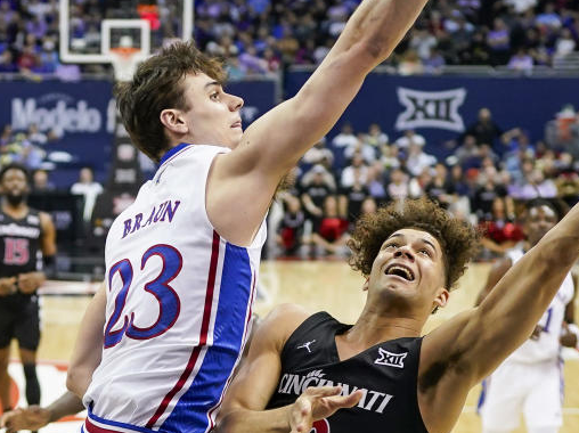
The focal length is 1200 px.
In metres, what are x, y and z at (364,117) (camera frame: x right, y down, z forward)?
(1.33, -1.76, 21.42)

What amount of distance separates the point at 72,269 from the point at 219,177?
1442 cm

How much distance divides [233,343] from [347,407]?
325 mm

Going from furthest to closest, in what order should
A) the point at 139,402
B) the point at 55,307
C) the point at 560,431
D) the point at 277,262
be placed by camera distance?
the point at 277,262, the point at 55,307, the point at 560,431, the point at 139,402

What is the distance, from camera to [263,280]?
15.6 metres

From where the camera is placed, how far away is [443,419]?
105 inches

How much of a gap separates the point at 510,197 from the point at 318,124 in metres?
15.8

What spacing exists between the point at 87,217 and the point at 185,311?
16.4 m

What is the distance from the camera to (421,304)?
9.52 ft

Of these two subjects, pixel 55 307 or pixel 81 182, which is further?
pixel 81 182

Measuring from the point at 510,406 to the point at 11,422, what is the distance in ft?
11.3

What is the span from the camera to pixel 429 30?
23.3 metres

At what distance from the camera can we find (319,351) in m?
2.82

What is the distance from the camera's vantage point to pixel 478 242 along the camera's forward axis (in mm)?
3277

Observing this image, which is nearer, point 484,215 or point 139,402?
point 139,402

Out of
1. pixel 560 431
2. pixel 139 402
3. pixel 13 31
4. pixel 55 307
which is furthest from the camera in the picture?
pixel 13 31

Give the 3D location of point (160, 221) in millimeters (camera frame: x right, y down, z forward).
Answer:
(-288, 12, 2716)

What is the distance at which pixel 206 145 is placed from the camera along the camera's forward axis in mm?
2859

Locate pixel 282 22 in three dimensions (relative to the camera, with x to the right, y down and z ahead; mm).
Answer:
(-136, -3735, 23234)

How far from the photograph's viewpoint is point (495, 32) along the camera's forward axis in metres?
22.9

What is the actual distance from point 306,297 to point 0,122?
9188 millimetres

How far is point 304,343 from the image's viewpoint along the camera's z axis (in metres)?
2.86
